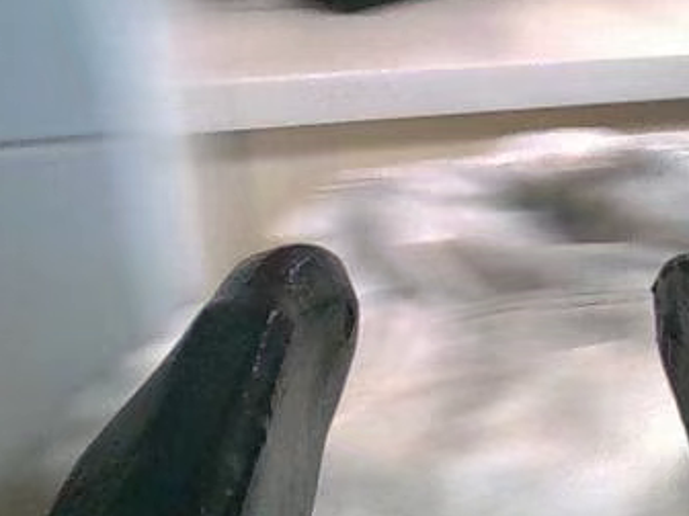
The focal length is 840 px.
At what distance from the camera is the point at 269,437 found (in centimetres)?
6.8

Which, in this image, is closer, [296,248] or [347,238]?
[296,248]

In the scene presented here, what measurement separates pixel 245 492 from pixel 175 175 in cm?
27.7

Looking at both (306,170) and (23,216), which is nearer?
(23,216)

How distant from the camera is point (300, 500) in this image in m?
0.081

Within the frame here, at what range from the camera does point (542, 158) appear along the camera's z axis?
0.375 m

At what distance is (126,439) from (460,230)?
300mm

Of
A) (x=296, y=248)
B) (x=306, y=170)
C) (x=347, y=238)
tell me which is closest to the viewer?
(x=296, y=248)

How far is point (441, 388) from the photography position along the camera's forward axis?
27.0 centimetres

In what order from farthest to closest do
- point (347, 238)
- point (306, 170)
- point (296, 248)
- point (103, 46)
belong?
point (306, 170), point (347, 238), point (103, 46), point (296, 248)

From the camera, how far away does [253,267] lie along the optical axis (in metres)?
0.093

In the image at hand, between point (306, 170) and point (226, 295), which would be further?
point (306, 170)

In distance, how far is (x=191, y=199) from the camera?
33.6 cm

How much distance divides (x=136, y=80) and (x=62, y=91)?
26mm

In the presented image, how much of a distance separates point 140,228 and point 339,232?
0.083 meters

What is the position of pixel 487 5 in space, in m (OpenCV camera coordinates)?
(0.126, -0.223, 0.711)

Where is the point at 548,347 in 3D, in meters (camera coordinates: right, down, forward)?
(0.071, 0.031, 0.284)

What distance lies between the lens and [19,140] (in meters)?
0.312

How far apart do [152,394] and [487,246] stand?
0.290 meters

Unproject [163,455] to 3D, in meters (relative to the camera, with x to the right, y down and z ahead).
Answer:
(-0.013, 0.015, 0.065)

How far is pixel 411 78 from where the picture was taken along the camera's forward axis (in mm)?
557

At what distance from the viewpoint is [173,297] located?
35.7cm
